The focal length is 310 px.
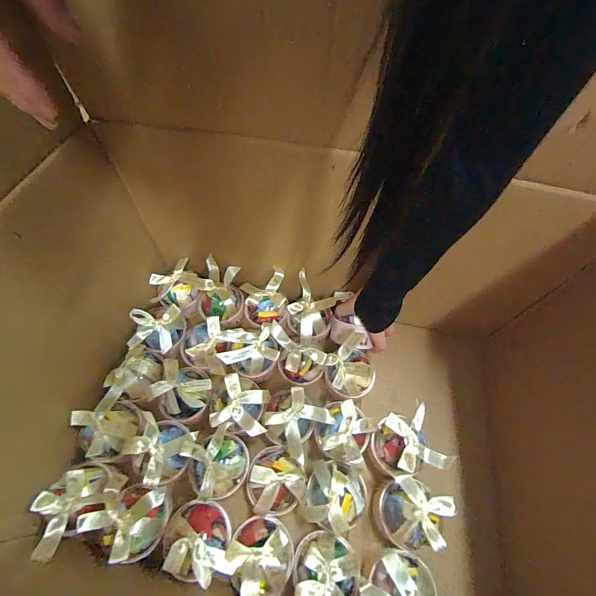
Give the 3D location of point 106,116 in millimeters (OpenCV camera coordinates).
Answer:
(-191, -182, 306)

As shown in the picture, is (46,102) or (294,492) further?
(294,492)

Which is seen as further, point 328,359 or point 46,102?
point 328,359

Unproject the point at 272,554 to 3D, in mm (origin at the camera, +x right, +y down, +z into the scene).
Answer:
(-30, 306, 364)

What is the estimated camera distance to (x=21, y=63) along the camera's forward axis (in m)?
0.17

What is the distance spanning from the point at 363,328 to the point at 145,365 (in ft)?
1.18

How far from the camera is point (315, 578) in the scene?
1.182ft

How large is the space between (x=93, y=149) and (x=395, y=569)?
62.9 centimetres

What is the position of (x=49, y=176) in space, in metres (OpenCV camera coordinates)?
(-0.272, -0.133, 0.335)

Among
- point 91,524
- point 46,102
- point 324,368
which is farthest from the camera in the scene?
point 324,368

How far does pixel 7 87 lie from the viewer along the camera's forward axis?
0.17m

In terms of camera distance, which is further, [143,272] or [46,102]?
[143,272]

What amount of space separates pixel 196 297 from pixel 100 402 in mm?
229

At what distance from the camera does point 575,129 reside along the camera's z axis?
27.7 centimetres

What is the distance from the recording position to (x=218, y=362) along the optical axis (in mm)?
490

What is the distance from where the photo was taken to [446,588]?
1.365 ft

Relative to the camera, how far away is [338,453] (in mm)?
458

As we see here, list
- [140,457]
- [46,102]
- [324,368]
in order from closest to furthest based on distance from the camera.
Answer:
[46,102], [140,457], [324,368]

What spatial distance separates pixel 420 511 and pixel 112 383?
1.530 feet

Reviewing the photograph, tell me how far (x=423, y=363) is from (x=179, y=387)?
17.05 inches

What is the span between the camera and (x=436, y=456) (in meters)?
0.42

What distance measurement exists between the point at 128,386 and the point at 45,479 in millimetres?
143

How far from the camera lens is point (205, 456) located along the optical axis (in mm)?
414
